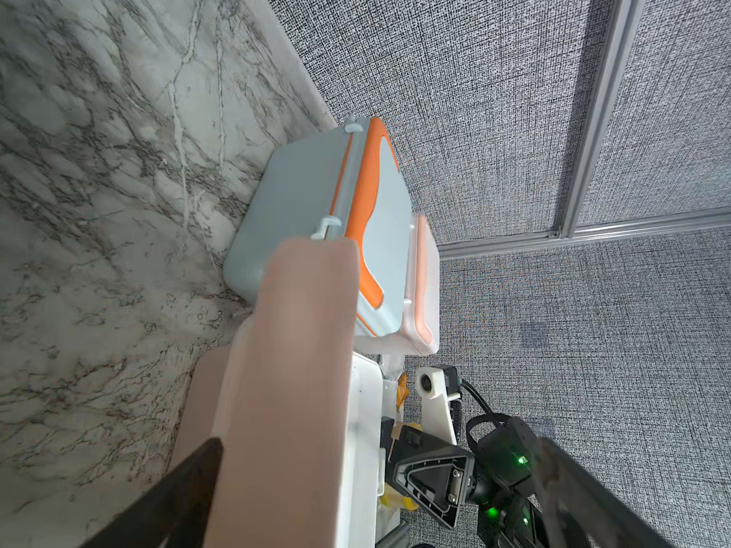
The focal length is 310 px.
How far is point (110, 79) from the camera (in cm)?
23.4
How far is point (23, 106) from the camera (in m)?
0.189
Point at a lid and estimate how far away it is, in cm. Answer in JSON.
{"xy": [379, 213], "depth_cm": 32.7}
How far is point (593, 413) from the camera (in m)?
0.731
